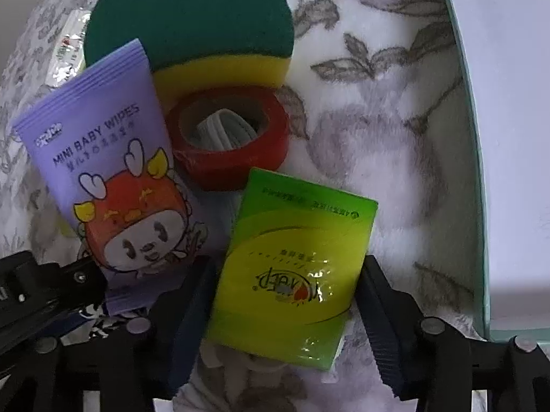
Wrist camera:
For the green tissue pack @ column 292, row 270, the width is 4.4cm.
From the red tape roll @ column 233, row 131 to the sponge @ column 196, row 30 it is 4.8cm.
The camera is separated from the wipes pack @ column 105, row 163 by 10.2cm.
